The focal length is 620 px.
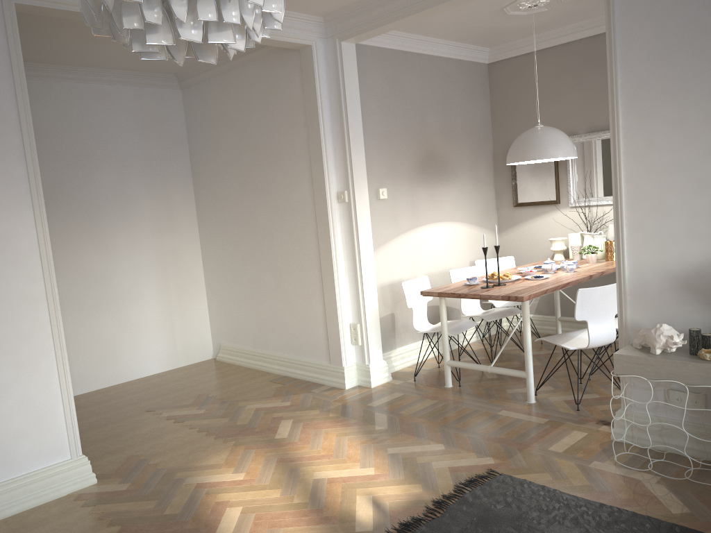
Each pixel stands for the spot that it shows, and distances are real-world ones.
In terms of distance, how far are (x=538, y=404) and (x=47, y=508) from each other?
2964 millimetres

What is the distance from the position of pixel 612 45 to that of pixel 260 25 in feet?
8.52

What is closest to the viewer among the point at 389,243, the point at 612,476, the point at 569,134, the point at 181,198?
the point at 612,476

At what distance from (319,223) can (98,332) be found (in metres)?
2.30

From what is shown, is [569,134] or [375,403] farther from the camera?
[569,134]

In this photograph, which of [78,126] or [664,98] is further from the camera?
[78,126]

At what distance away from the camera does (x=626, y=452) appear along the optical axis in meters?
3.20

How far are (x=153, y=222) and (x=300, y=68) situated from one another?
7.03ft

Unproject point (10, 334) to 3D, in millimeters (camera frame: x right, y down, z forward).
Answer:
(-1791, 304, 3191)

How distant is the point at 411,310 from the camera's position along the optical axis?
536cm

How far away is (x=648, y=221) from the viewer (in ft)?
10.3

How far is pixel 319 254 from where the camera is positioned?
484 centimetres

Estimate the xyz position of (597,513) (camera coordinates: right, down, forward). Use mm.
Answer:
(1050, 1029, 2671)

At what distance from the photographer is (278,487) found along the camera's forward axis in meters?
3.21

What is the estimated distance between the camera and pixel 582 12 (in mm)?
4982

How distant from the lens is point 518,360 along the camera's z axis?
5.16 m

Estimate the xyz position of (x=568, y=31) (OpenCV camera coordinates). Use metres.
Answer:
(1.86, -2.14, 5.39)

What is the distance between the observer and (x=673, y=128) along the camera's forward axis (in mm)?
2991

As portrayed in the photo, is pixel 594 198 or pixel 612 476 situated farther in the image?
pixel 594 198

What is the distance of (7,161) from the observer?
3167 millimetres

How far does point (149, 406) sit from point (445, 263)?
283 cm

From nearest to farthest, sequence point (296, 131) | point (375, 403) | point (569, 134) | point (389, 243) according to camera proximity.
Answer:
point (375, 403) < point (296, 131) < point (389, 243) < point (569, 134)

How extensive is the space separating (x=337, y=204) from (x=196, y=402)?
74.7 inches
